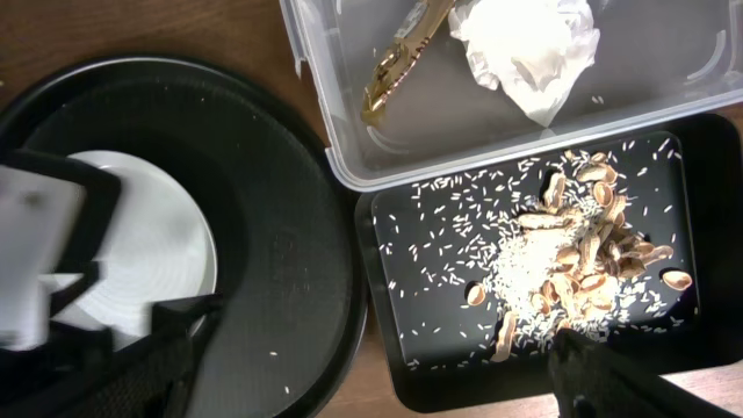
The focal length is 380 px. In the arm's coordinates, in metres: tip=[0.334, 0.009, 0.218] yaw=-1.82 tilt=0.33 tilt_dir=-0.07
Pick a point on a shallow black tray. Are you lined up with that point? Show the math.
Shallow black tray: pixel (702, 344)
Spot straight below the gripper: (385, 223)
Offset right in the image ≈ 0.259 m
Offset up in the image ≈ -0.093 m
Image right, in the arm's axes = (cos(yaw), sin(yaw)) = (cos(-1.82), sin(-1.82)) = (-0.247, -0.969)
Image up, in the arm's axes = (-sin(yaw), cos(yaw)) = (0.969, -0.247)
Move = offset right × image right + offset up × image up = 0.259 × (-0.247, -0.969) + (-0.093) × (0.969, -0.247) = (-0.154, -0.228) m
Goal = tip + move = (0.334, 0.009) + (-0.154, -0.228) = (0.180, -0.219) m
Distance to move = √((-0.154)² + (-0.228)²) = 0.275 m
Lined up (within 0.02 m)? 0.275 ≥ 0.02, so no
